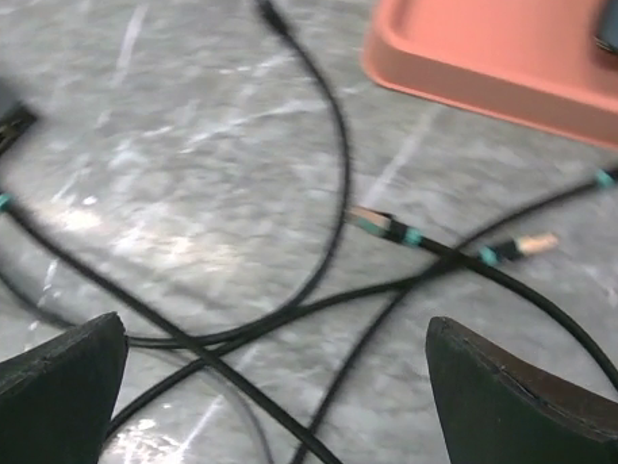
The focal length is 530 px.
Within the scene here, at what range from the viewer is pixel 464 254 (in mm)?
324

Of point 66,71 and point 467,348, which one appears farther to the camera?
point 66,71

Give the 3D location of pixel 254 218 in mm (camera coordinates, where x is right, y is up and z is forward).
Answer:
(-34, 8, 333)

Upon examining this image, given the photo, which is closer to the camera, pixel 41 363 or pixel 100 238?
pixel 41 363

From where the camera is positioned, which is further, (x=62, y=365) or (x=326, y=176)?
(x=326, y=176)

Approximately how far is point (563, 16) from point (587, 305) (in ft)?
0.593

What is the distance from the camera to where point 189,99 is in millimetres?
348

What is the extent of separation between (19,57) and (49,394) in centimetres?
32.4

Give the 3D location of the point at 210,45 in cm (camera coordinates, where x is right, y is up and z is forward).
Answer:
(-6.5, 12.3, 35.6)

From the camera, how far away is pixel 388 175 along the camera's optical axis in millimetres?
340

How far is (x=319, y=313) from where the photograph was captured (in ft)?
1.053

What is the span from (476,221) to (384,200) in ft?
0.191

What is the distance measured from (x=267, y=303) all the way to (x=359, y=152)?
4.40 inches

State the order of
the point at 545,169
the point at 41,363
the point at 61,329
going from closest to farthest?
the point at 41,363 → the point at 61,329 → the point at 545,169

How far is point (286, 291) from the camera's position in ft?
1.060

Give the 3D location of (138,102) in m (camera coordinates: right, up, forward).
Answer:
(-0.111, 0.084, 0.348)

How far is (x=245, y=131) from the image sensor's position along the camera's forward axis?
13.56 inches

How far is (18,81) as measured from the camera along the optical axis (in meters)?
0.349

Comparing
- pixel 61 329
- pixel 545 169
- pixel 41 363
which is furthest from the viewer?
pixel 545 169

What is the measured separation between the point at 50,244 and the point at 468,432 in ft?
0.949

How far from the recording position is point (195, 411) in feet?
1.008

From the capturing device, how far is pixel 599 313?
0.324 metres

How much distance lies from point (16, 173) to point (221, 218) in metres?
0.136
